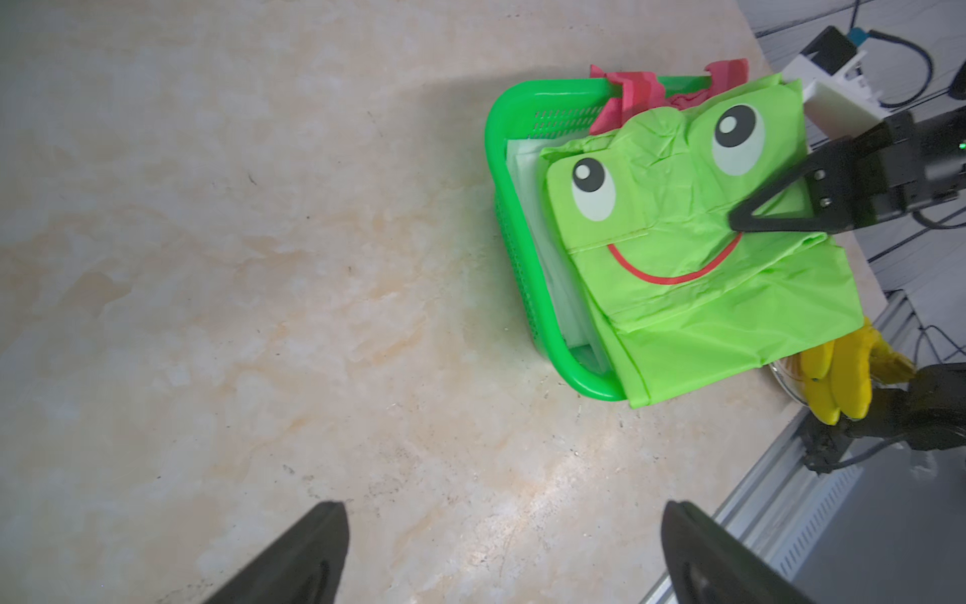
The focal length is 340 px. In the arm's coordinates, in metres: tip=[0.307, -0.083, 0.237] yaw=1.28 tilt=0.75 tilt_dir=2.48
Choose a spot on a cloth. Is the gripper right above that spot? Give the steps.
Cloth: pixel (709, 300)
Going straight down, the gripper lands at: (412, 432)
Gap right in the image ~ 0.227 m
Gap up in the image ~ 0.102 m
Image right, in the arm's axes = (cos(yaw), sin(yaw)) = (cos(1.28), sin(1.28)) = (0.287, 0.958)
Image up, in the arm's axes = (-sin(yaw), cos(yaw)) = (-0.958, 0.287)
Move = gap right * image right + gap up * image up = 0.227 * (0.287, 0.958) + 0.102 * (-0.958, 0.287) = (-0.033, 0.247) m
New position = tip + move = (0.307, -0.083) + (-0.033, 0.247) = (0.274, 0.164) m
Distance to move = sqrt((-0.033)**2 + 0.247**2) = 0.249 m
Lined up (within 0.02 m)? 0.249 >= 0.02, so no
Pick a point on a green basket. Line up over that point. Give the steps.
Green basket: pixel (545, 107)
Going straight down, the gripper lands at: (412, 432)
Gap right in the image ~ 0.090 m
Gap up in the image ~ 0.260 m
Image right, in the arm's axes = (cos(yaw), sin(yaw)) = (cos(1.28), sin(1.28)) = (0.287, 0.958)
Image up, in the arm's axes = (-sin(yaw), cos(yaw)) = (-0.958, 0.287)
Move = gap right * image right + gap up * image up = 0.090 * (0.287, 0.958) + 0.260 * (-0.958, 0.287) = (-0.223, 0.161) m
New position = tip + move = (0.307, -0.083) + (-0.223, 0.161) = (0.084, 0.078) m
Distance to move = sqrt((-0.223)**2 + 0.161**2) = 0.275 m
Lined up before the move (within 0.02 m)? 0.275 >= 0.02, so no
